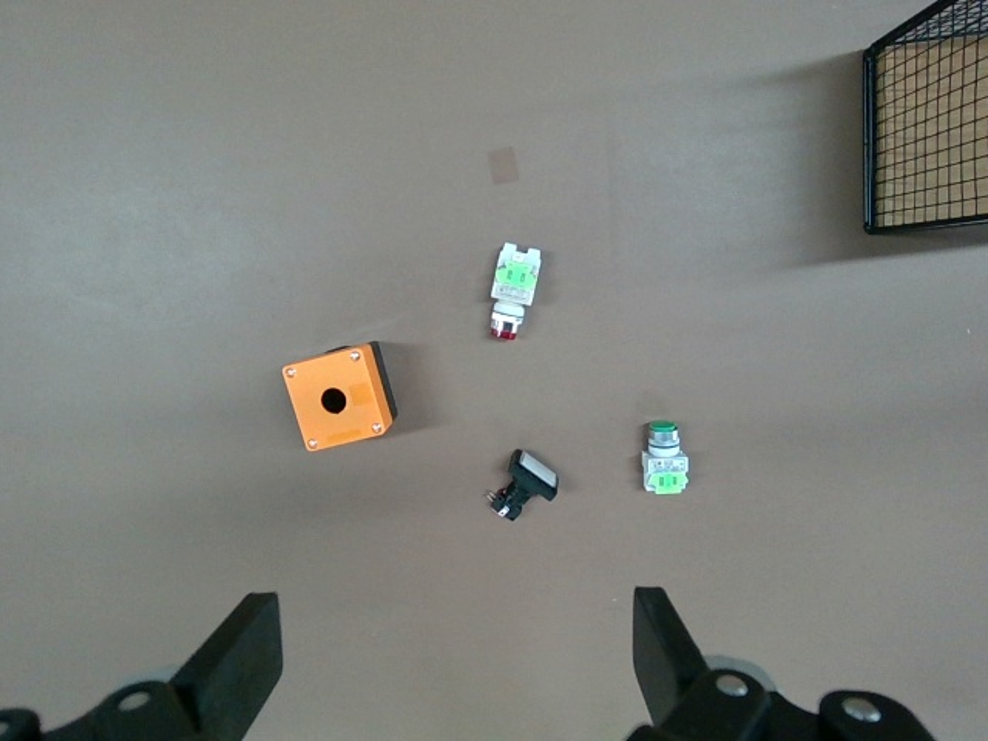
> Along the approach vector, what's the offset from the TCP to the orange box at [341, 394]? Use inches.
14.0 inches
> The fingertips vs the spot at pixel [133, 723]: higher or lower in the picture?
higher
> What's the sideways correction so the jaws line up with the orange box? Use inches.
left by 5.0 inches
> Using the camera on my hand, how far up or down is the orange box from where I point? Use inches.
up by 0.6 inches
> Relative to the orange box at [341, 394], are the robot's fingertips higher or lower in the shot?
lower
